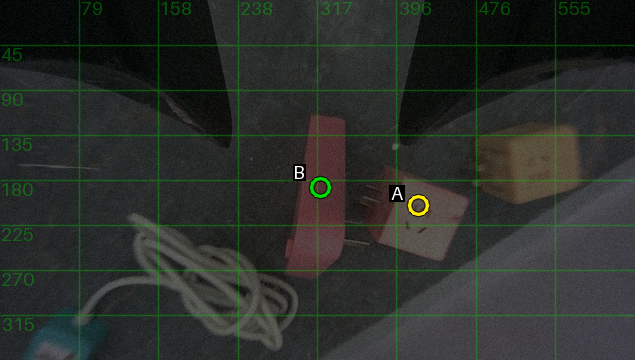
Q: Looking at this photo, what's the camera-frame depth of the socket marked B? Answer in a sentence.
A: The camera is separated from the socket marked B by 22.0 cm.
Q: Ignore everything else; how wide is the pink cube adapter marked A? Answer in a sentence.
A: The span of the pink cube adapter marked A from edge to edge is 7.1 cm.
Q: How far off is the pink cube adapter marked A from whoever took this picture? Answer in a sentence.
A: Seen from the camera, the pink cube adapter marked A lies at a depth of 25.9 cm.
